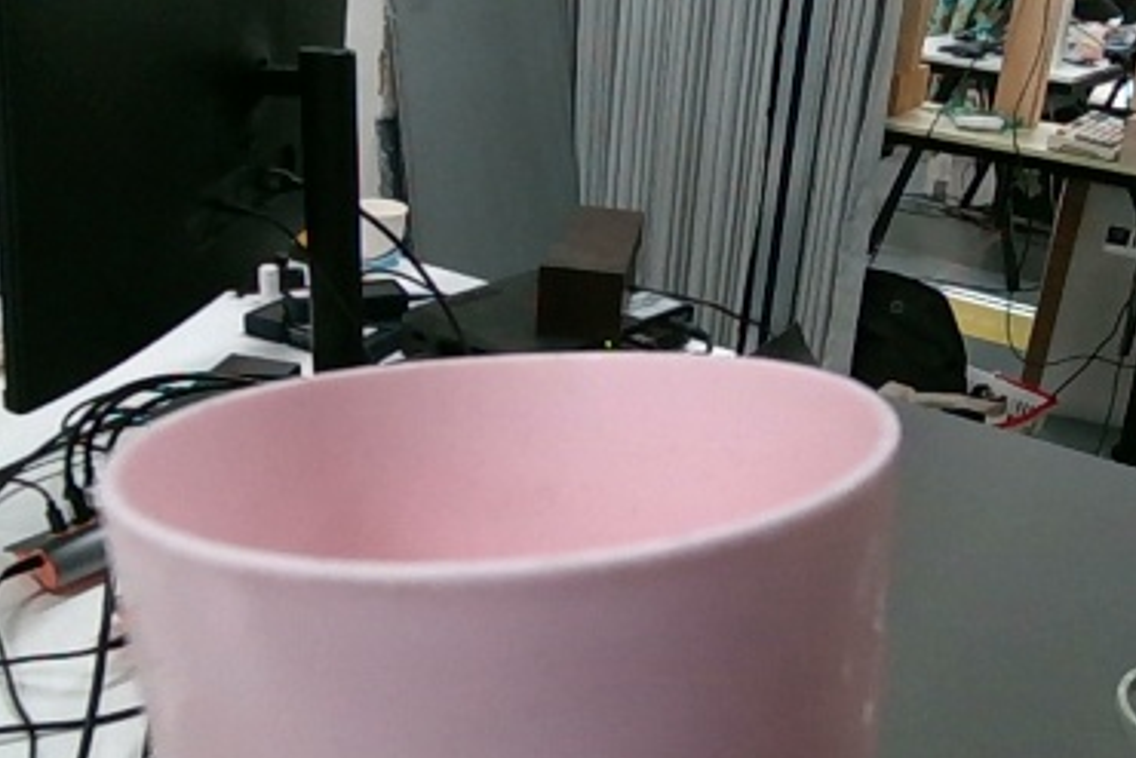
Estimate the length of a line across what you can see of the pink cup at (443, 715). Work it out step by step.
True size ≈ 6.2 cm
Edges: (151, 715), (873, 715)
Size in pixels = 873 - 151 = 722 px
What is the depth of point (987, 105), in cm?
279.2
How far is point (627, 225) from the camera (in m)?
1.268
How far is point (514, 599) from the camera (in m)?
0.083
